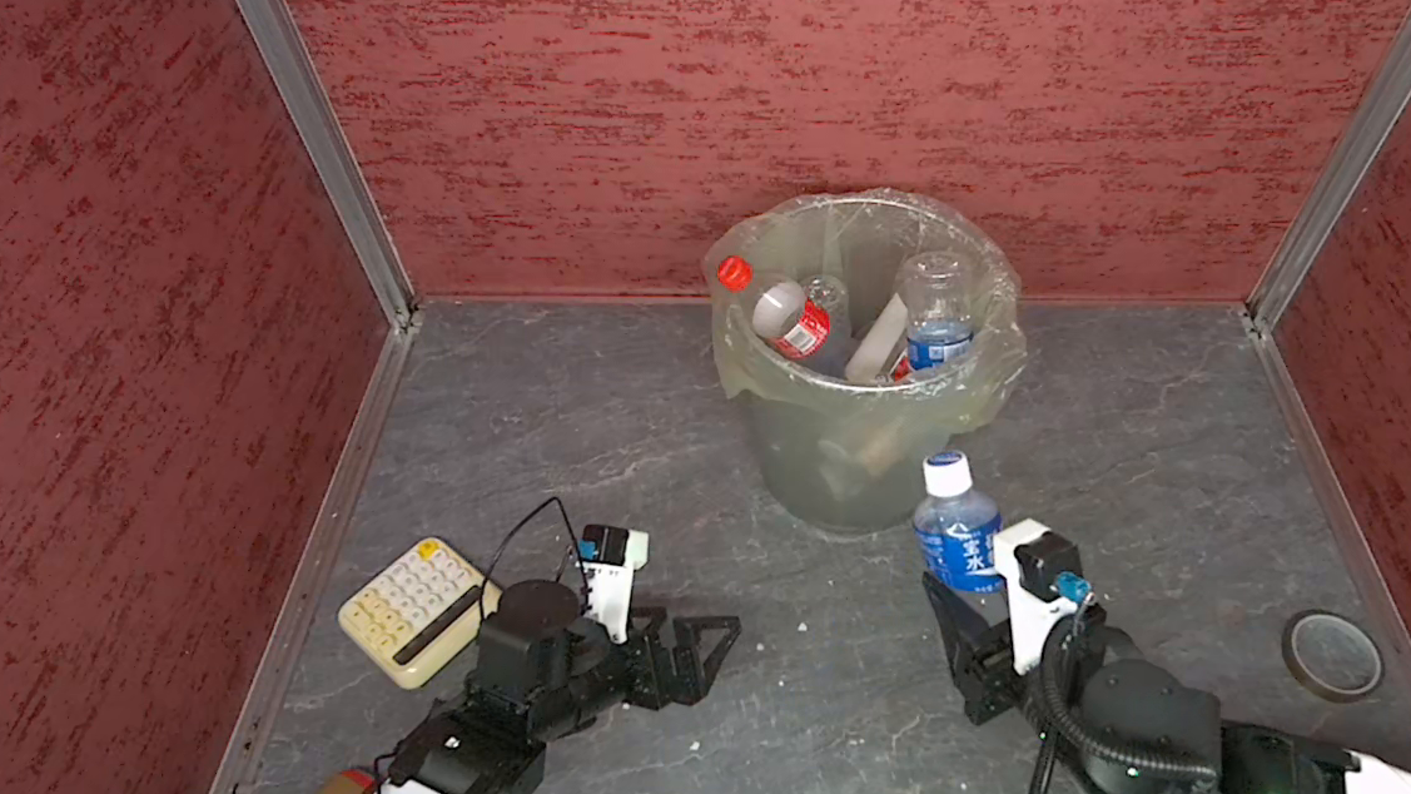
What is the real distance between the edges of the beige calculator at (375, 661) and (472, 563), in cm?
12.8
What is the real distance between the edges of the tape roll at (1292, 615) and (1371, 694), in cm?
9.8
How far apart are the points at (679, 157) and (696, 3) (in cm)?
19.6
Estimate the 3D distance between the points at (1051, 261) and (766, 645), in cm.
63.8
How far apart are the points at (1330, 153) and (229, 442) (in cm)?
126.3
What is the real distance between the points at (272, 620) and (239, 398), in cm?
25.8
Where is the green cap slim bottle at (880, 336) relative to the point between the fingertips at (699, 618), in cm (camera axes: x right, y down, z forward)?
17.7, -26.3, 12.8
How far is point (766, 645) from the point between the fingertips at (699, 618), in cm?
13.8
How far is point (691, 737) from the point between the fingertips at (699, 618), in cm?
13.8
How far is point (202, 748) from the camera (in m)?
0.877
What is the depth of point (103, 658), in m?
0.743
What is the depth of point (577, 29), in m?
0.963
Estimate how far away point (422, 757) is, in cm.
60.0
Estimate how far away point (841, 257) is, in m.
0.979
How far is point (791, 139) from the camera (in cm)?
106.2
